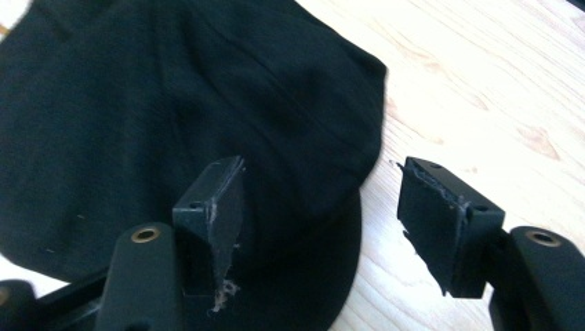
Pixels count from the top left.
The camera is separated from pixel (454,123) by 24.8 centimetres.
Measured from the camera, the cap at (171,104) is 20.1 centimetres away.
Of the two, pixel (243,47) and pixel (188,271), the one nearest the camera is pixel (188,271).
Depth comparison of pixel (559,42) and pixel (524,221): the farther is pixel (559,42).
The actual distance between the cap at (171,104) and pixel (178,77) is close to 2.1 centimetres.
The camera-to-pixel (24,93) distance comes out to 19.9 centimetres.
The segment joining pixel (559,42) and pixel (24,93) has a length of 47.5 centimetres.
